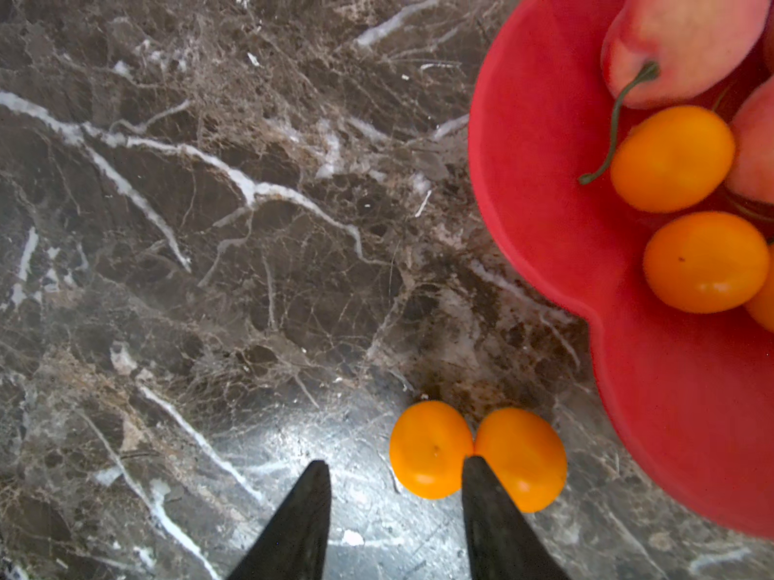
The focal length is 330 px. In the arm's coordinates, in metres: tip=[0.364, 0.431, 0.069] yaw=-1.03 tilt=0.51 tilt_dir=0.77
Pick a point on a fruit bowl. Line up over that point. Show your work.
Fruit bowl: pixel (736, 406)
Spot straight below the gripper: (406, 441)
Error right in the image ≈ 0.108 m
Error up in the image ≈ 0.016 m
Image right, in the arm's axes = (cos(yaw), sin(yaw)) = (cos(-1.03), sin(-1.03)) = (0.515, -0.857)
Image up, in the arm's axes = (-sin(yaw), cos(yaw)) = (0.857, 0.515)
Move = error right * image right + error up * image up = 0.108 * (0.515, -0.857) + 0.016 * (0.857, 0.515) = (0.069, -0.084) m
Goal = tip + move = (0.364, 0.431) + (0.069, -0.084) = (0.433, 0.347) m
Distance to move = sqrt(0.069^2 + (-0.084)^2) = 0.109 m
Lined up before the move (within 0.02 m)? 0.109 >= 0.02, so no
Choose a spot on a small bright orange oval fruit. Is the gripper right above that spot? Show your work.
Small bright orange oval fruit: pixel (671, 163)
Spot straight below the gripper: (406, 441)
Error right in the image ≈ 0.088 m
Error up in the image ≈ 0.091 m
Image right, in the arm's axes = (cos(yaw), sin(yaw)) = (cos(-1.03), sin(-1.03)) = (0.515, -0.857)
Image up, in the arm's axes = (-sin(yaw), cos(yaw)) = (0.857, 0.515)
Move = error right * image right + error up * image up = 0.088 * (0.515, -0.857) + 0.091 * (0.857, 0.515) = (0.123, -0.029) m
Goal = tip + move = (0.364, 0.431) + (0.123, -0.029) = (0.487, 0.402) m
Distance to move = sqrt(0.123^2 + (-0.029)^2) = 0.126 m
Lined up (within 0.02 m)? 0.126 >= 0.02, so no
